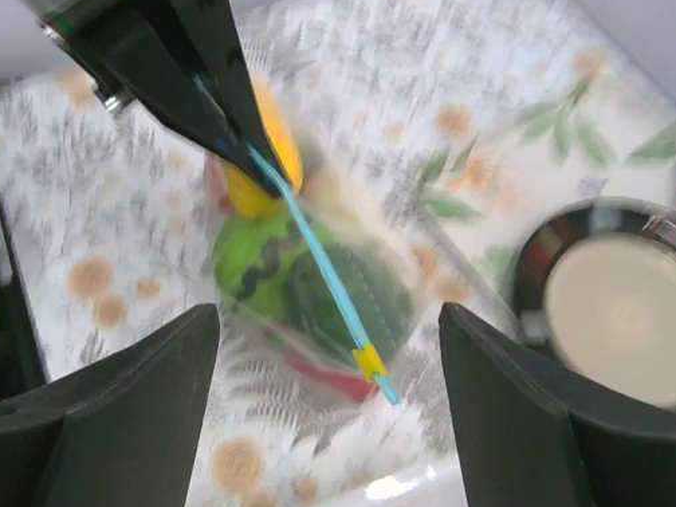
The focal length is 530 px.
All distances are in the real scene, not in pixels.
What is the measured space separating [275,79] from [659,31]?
0.448 metres

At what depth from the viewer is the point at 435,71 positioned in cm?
60.3

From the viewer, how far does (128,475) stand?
85 millimetres

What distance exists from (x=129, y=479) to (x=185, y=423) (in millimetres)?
31

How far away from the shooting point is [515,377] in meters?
0.091

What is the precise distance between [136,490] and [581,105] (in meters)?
0.620

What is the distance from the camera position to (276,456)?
16.44 inches

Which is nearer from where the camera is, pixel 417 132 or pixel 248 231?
pixel 248 231

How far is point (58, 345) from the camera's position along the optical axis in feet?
1.464

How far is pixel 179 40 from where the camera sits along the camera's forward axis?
212mm

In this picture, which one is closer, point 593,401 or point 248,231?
point 593,401

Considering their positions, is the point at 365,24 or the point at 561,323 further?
the point at 365,24

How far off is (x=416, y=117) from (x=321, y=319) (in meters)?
0.358

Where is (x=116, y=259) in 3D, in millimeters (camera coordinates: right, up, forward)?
(-205, -5, 483)

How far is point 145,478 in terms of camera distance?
9.4 centimetres

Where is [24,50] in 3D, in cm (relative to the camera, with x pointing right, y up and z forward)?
(-35.7, 23.2, 58.8)

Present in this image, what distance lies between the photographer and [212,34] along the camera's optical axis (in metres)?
0.210

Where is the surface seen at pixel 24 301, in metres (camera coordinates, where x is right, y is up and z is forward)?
(-0.279, -0.042, 0.463)

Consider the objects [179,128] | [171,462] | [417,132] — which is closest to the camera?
[171,462]

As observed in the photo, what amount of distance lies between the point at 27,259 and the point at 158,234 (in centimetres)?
12.0

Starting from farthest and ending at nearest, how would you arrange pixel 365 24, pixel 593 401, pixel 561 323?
1. pixel 365 24
2. pixel 561 323
3. pixel 593 401

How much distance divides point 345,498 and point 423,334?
149mm

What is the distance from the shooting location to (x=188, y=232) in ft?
1.636
